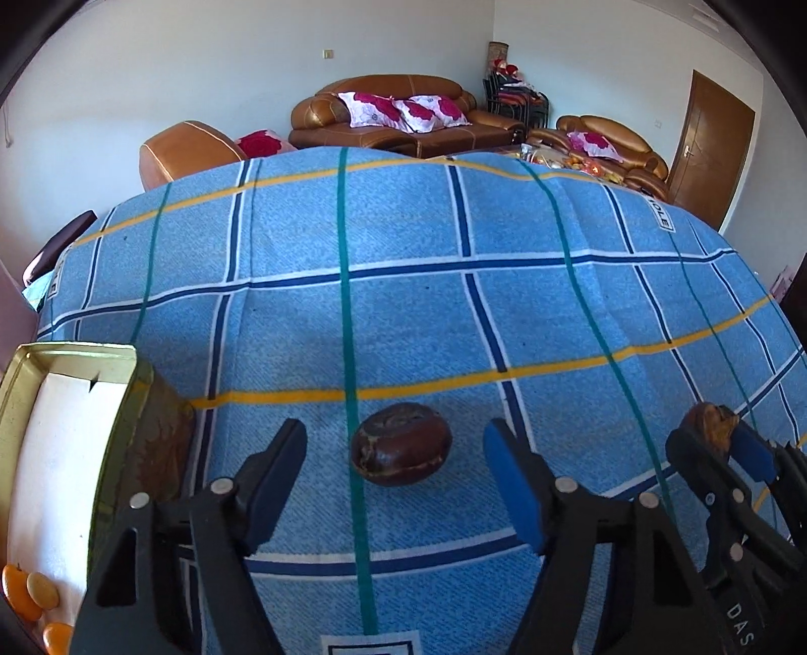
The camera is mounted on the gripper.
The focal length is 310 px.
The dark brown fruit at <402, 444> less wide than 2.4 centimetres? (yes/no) No
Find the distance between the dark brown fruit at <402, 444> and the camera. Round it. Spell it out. Ten centimetres
